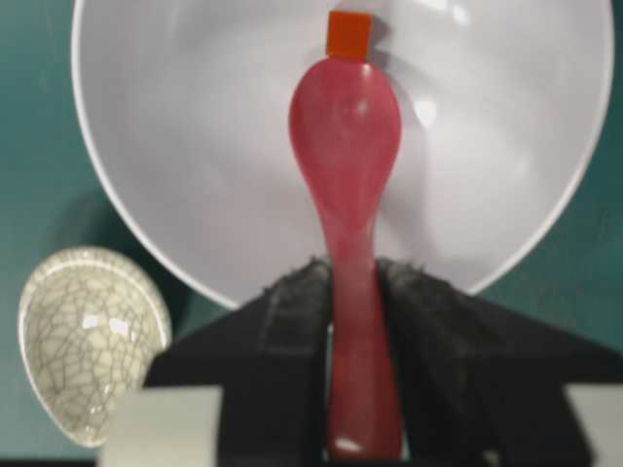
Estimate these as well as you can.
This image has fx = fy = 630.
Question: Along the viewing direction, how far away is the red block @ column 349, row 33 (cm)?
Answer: 20.5 cm.

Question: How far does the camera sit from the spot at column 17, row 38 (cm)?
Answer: I'd estimate 24.6 cm.

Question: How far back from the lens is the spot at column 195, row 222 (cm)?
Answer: Depth: 21.3 cm.

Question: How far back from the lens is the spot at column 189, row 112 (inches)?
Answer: It's roughly 8.8 in from the lens.

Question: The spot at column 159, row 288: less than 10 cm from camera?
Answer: No

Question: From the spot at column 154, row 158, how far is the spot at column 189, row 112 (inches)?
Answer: Best guess: 1.0 in.

